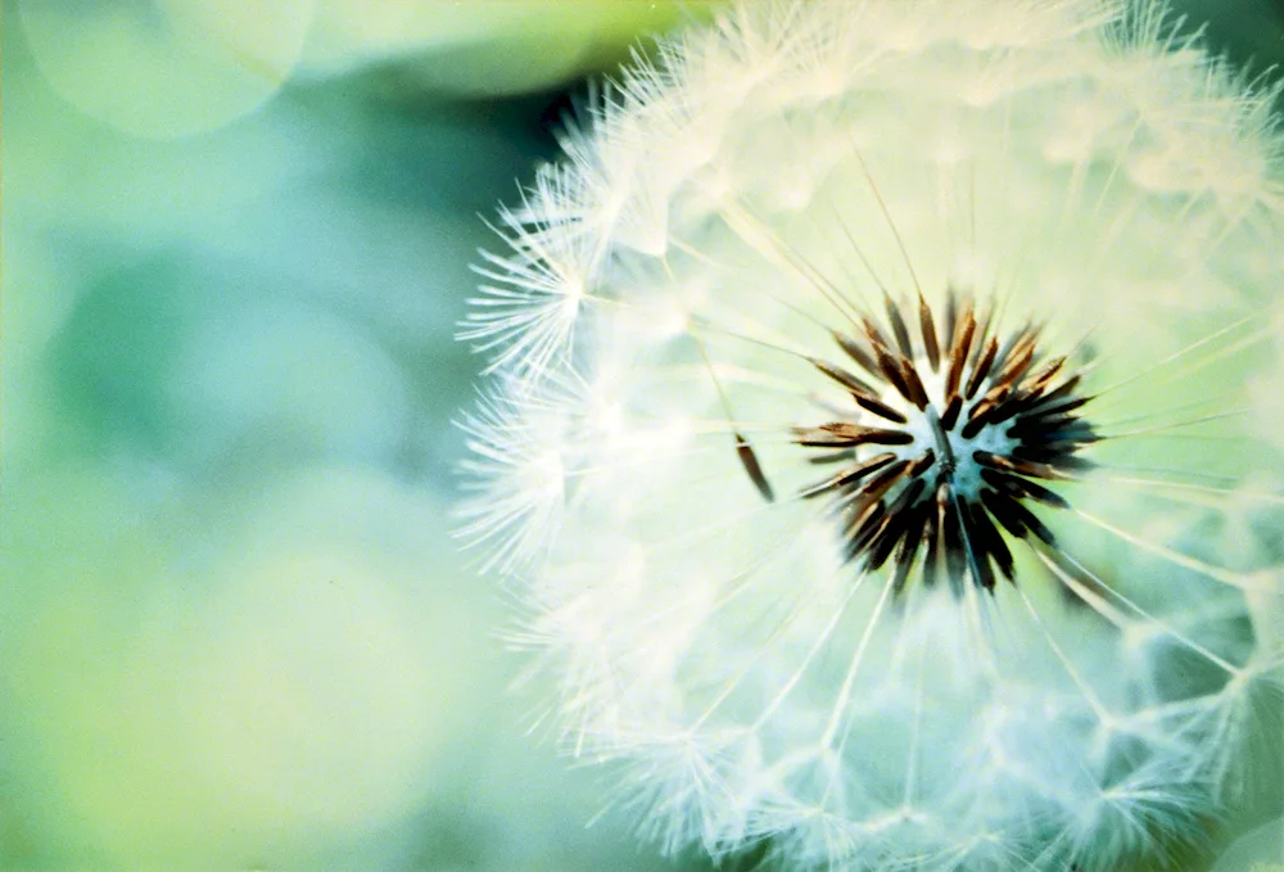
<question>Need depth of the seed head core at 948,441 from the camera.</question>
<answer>59 mm</answer>
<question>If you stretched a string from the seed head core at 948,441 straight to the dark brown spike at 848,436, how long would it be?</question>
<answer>4 mm</answer>
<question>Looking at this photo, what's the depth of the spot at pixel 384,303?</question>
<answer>71 mm</answer>
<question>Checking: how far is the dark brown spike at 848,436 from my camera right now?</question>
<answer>60 mm</answer>
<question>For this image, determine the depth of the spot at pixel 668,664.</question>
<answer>65 mm</answer>
